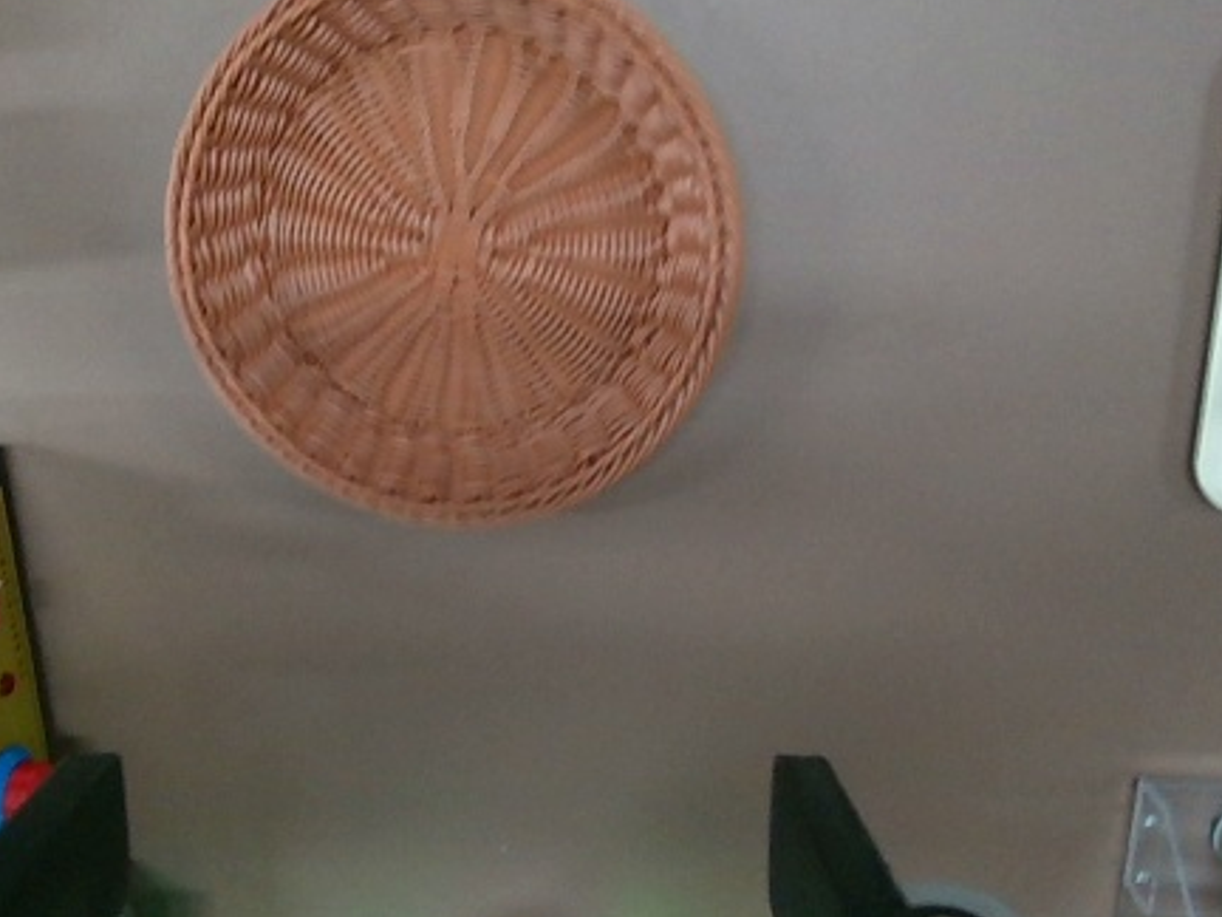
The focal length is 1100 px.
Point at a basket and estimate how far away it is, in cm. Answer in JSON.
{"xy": [454, 236], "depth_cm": 59.1}
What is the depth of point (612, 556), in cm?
65.7
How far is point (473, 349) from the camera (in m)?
0.609
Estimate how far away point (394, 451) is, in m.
0.615
